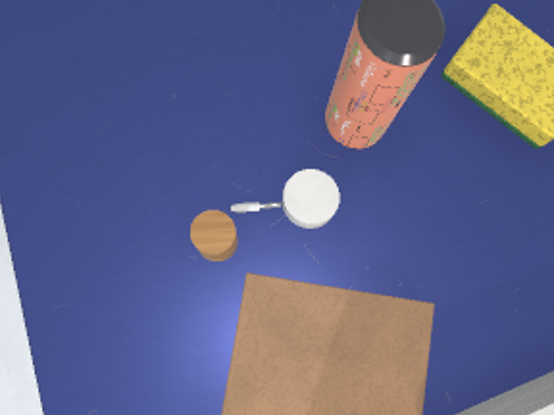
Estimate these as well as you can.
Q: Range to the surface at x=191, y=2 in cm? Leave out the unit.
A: 42.3
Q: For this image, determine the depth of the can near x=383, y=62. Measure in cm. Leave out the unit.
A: 27.3
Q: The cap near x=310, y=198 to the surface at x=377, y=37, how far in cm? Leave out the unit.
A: 13.5
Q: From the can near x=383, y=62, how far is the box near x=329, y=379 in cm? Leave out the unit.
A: 21.5
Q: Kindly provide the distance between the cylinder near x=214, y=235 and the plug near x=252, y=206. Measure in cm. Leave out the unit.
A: 5.1
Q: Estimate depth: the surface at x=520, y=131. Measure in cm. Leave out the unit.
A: 40.2
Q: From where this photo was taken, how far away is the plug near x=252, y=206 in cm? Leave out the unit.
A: 37.2
